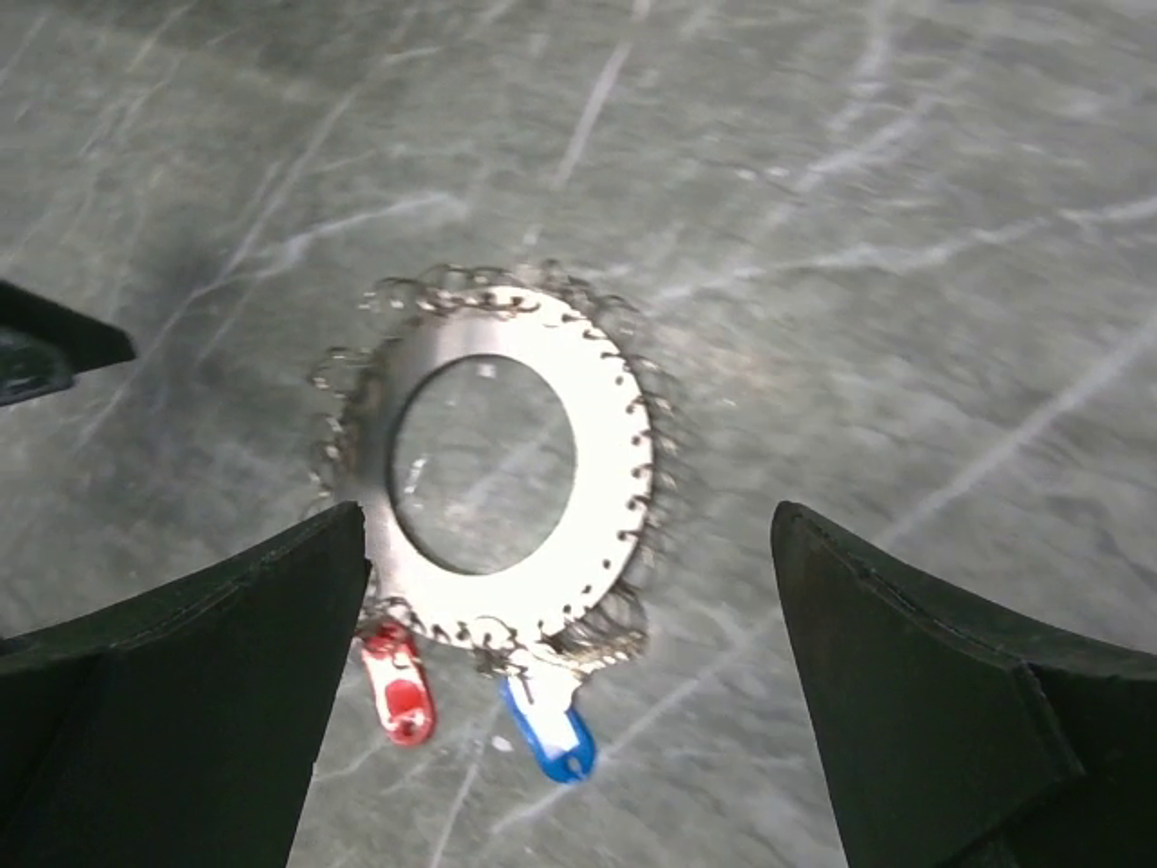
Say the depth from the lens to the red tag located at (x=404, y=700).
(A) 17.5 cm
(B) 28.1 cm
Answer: B
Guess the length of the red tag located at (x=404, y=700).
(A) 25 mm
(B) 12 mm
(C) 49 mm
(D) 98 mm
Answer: C
